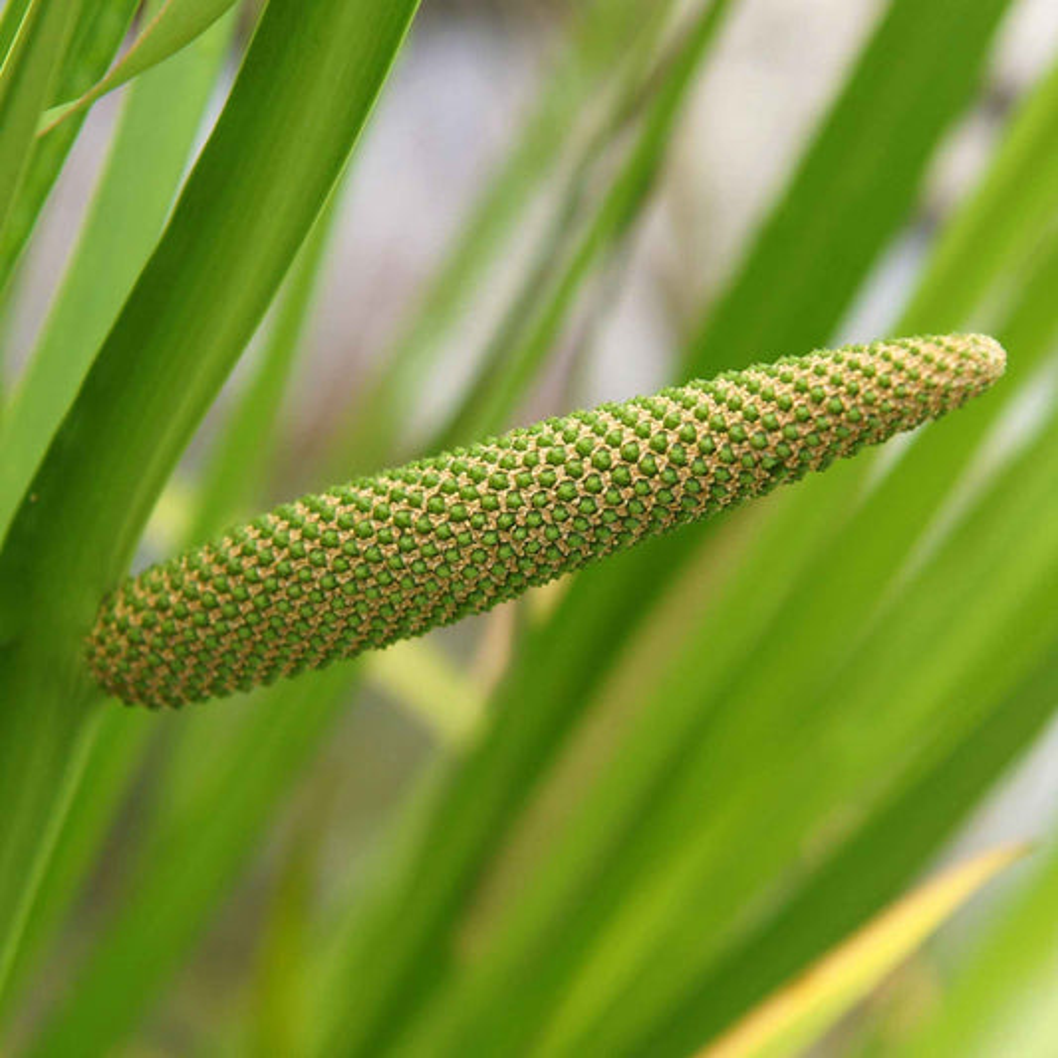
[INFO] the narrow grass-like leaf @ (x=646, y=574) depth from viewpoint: 20.2cm
